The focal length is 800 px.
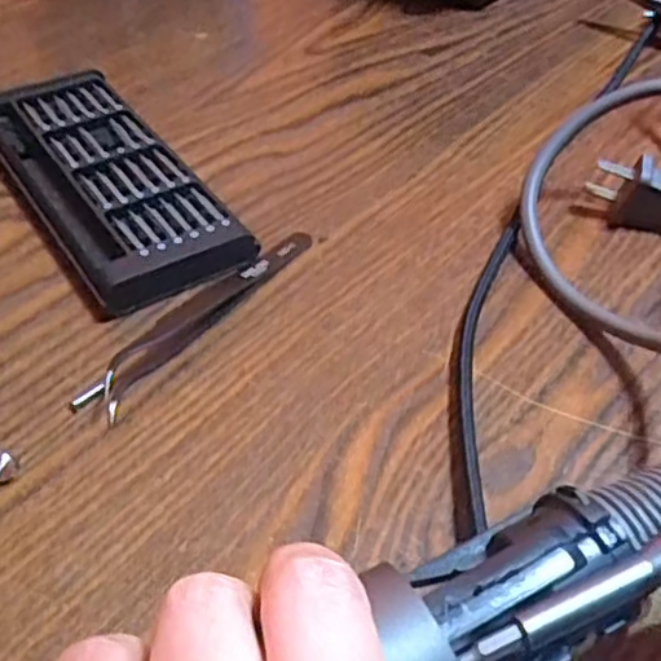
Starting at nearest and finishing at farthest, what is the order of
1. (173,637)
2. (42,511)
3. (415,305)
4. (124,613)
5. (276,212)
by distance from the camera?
(173,637) < (124,613) < (42,511) < (415,305) < (276,212)

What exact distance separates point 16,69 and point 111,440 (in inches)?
10.13

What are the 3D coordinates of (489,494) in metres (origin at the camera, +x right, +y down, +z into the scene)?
(0.049, 0.051, 0.249)

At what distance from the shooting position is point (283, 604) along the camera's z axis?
0.129 metres

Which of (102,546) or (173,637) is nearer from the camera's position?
(173,637)

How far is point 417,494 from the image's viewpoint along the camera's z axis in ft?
0.814

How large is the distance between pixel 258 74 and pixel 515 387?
24.4 centimetres

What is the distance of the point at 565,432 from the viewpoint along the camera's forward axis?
0.871 feet

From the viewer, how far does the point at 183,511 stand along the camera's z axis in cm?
24.2

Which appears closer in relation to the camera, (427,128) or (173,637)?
(173,637)

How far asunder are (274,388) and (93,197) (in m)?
0.118

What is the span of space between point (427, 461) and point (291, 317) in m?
0.080

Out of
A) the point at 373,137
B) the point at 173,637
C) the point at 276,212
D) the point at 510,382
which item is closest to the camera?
the point at 173,637

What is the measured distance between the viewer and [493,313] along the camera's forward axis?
30.8 cm

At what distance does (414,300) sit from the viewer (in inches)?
12.24

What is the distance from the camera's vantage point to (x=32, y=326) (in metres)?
0.294

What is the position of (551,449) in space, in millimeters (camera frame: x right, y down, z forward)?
(72, 39, 260)

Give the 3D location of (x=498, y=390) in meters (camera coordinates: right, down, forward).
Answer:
(0.059, 0.021, 0.278)

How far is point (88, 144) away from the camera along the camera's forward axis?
356mm

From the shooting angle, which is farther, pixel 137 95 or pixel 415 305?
pixel 137 95

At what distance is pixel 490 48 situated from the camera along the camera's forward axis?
1.488 ft

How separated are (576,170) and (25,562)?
0.286m

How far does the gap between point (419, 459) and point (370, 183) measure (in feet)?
0.506
